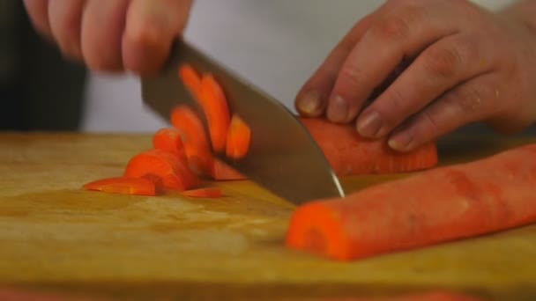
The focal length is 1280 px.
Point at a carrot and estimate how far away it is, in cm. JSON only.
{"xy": [353, 152], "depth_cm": 76.6}
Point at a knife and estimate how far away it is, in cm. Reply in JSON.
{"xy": [268, 126], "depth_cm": 71.0}
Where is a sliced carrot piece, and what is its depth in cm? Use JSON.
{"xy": [215, 111], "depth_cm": 73.7}
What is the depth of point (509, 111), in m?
0.835
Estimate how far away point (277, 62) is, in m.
0.979
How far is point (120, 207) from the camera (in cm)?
68.6
